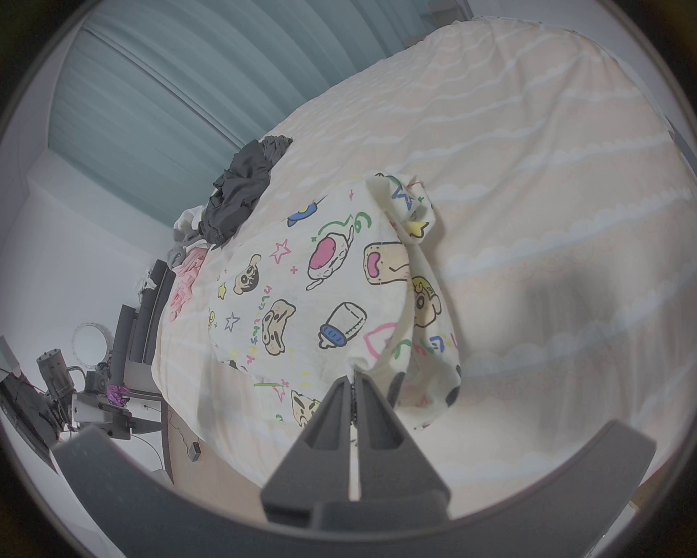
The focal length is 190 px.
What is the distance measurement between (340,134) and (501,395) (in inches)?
18.54

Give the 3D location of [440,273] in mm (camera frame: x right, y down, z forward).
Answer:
(73, -4, 139)

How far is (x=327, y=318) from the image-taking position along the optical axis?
0.396ft

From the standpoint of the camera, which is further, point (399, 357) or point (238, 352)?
point (238, 352)

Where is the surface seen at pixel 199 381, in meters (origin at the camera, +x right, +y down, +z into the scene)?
(-0.302, 0.207, 0.288)

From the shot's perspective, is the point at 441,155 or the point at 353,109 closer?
the point at 441,155

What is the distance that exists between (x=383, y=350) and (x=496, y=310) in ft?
0.298

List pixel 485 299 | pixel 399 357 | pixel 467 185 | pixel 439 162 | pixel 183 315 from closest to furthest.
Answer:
pixel 399 357 → pixel 485 299 → pixel 467 185 → pixel 439 162 → pixel 183 315

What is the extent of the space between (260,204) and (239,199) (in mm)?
75

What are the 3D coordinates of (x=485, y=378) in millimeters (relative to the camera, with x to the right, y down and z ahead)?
(91, 66, 98)

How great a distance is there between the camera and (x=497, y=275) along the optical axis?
0.379ft

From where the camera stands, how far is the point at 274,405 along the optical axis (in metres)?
0.161

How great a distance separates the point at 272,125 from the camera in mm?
1101

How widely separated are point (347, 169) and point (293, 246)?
180 mm

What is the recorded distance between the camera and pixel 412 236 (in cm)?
12.8

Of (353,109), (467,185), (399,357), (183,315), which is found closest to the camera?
(399,357)

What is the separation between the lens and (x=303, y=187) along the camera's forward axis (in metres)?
0.317

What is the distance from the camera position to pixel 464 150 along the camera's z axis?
0.160 metres

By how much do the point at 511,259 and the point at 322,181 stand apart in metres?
0.283

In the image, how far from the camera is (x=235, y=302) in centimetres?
19.0

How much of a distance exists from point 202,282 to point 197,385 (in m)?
0.290

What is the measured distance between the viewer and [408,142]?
21.1 centimetres

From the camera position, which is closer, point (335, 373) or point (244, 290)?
point (335, 373)
